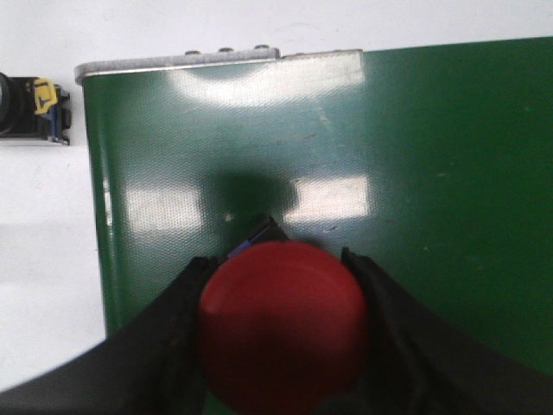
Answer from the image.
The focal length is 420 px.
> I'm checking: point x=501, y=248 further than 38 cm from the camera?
No
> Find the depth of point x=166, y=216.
16.4 cm
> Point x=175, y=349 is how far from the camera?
8.1 cm
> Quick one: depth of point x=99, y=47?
23.5 cm
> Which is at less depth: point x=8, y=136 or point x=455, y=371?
Point x=455, y=371
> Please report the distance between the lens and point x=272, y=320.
9.5 cm
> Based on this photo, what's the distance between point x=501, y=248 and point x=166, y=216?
13.1 cm
